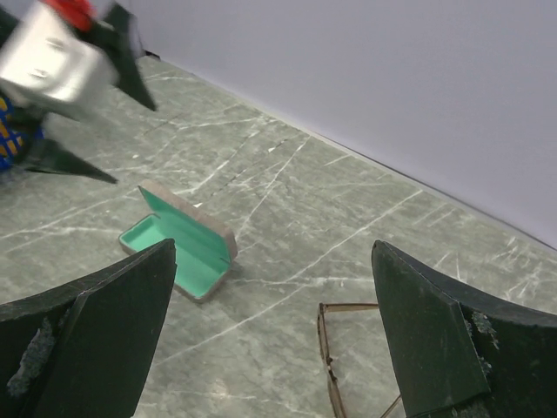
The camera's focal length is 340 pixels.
In this image, the depth of the spot at pixel (156, 66) is roughly 87 cm.
The image puts the spot at pixel (249, 66) at a depth of 73 cm.
The distance separating the spot at pixel (156, 66) and the spot at pixel (246, 376) is roughly 78 cm.
Relative to the camera, the spot at pixel (459, 334) sits at a depth of 8 cm.
From the lens, the spot at pixel (432, 205) is about 59 cm away.
The depth at the spot at pixel (246, 376) is 39 cm.
Straight-line distance, the spot at pixel (459, 334) to the spot at pixel (432, 205): 56 cm.
The estimated depth of the spot at pixel (333, 290) from the camera is 47 cm.
